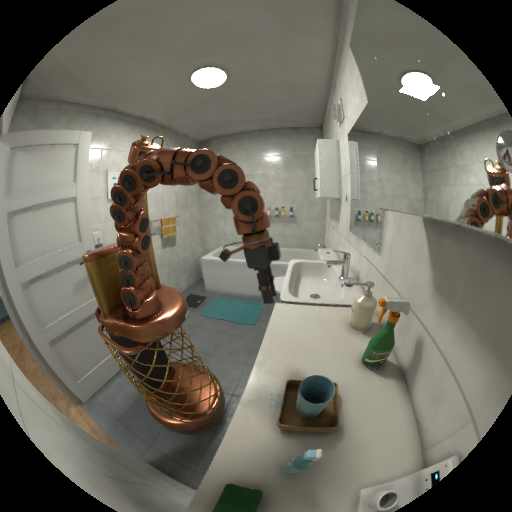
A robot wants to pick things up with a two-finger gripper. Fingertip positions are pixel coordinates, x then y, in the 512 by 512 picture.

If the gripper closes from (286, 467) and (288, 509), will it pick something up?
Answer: No

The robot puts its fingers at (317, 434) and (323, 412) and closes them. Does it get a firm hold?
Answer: No

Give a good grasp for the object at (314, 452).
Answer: [[305, 469], [311, 445]]

